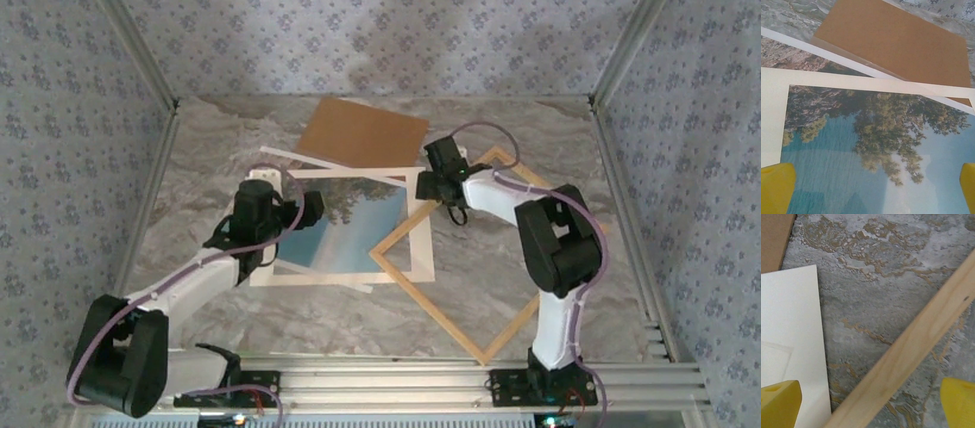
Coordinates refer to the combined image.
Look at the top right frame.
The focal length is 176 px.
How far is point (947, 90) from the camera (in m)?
0.32
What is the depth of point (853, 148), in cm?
21.4
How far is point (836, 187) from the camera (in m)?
0.19
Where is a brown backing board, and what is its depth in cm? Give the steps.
Position in the image: (895, 40)
Edge pixels: (828, 14), (969, 70)
Span in the image = sqrt((969 - 828)^2 + (70 - 14)^2) = 152 px
Real span ≈ 30.6 cm
Depth = focal length * real span / span in the image = 176 * 30.6 / 152 = 35.4 cm
